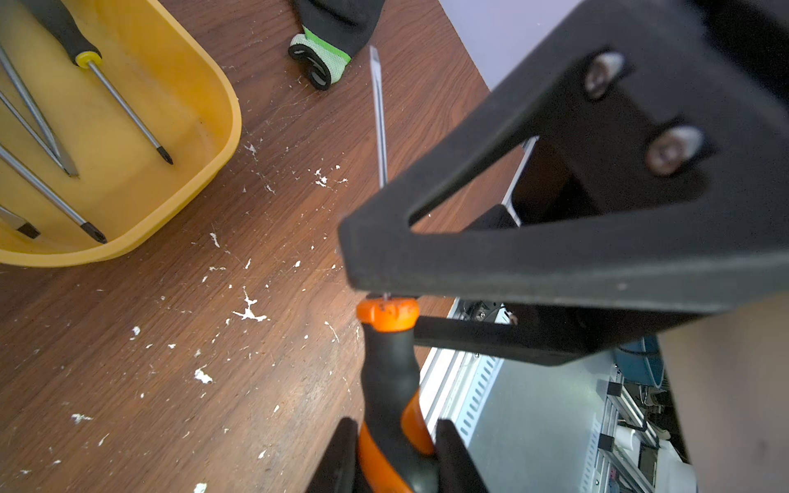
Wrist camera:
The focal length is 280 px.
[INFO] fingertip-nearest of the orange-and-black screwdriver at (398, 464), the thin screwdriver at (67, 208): The orange-and-black screwdriver
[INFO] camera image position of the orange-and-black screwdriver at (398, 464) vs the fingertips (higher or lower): Lower
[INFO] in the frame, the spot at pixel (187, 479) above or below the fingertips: Below
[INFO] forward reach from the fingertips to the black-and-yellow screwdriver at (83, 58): 174 mm
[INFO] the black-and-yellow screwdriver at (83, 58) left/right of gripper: Left
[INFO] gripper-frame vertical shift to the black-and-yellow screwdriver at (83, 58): Up 122 mm
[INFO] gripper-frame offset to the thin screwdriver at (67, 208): Left 220 mm, up 38 mm, forward 120 mm
